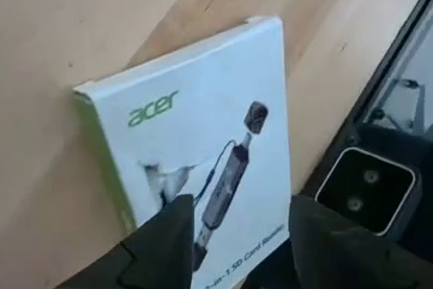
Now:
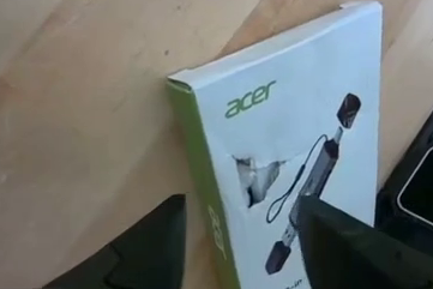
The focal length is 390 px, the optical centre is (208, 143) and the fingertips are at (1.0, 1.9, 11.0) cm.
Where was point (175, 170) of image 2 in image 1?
[85, 177]
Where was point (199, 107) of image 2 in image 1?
[100, 117]
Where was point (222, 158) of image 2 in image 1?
[128, 165]
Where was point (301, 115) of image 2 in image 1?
[206, 123]
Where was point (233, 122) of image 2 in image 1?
[137, 131]
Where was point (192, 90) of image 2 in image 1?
[91, 101]
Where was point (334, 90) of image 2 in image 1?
[239, 99]
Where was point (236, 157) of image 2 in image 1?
[144, 163]
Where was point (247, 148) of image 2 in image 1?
[154, 154]
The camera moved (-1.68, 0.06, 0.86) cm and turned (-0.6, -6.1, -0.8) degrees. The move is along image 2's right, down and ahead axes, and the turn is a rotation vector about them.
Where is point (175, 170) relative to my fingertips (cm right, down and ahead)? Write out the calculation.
Same point in image 1: (85, 177)
Lens distortion: small
With the camera's turn undone = (85, 177) rotated by (0.6, 6.1, 0.8) degrees = (129, 171)
Shift in x = 129 - 175 = -46 px
Pixels from centre = 129 - 208 = -79 px
Depth = (focal length · move right - pixels from centre · move ahead) / shift = (390 · (-1.68) - (-79) · 0.86) / (-46) = (-655.2 - (-67.94)) / (-46) = -587.26 / (-46) = 12.8 cm
Right of the camera = (x - centre x) · depth / focal length = (175 - 208) · 12.8 / 390 = -1.1 cm
Down from the camera = (y - centre y) · depth / focal length = (170 - 143) · 12.8 / 390 = 0.9 cm
From the fingertips = (right, down, depth) - fingertips = (-1.1, 0.9, 12.8) - (1.0, 1.9, 11.0) = (-2.1, -1.0, 1.8) cm
Is that point where the fingertips would close? no
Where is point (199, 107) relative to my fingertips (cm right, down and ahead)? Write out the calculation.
Same point in image 1: (100, 117)
Lens distortion: small
With the camera's turn undone = (100, 117) rotated by (0.6, 6.1, 0.8) degrees = (144, 112)
Shift in x = 144 - 199 = -55 px
Pixels from centre = 144 - 208 = -64 px
Depth = (focal length · move right - pixels from centre · move ahead) / shift = (390 · (-1.68) - (-64) · 0.86) / (-55) = (-655.2 - (-55.04)) / (-55) = -600.16 / (-55) = 10.9 cm
Right of the camera = (x - centre x) · depth / focal length = (199 - 208) · 10.9 / 390 = -0.3 cm
Down from the camera = (y - centre y) · depth / focal length = (107 - 143) · 10.9 / 390 = -1.0 cm
From the fingertips = (right, down, depth) - fingertips = (-0.3, -1.0, 10.9) - (1.0, 1.9, 11.0) = (-1.3, -2.9, -0.1) cm
Is that point where the fingertips would close? no
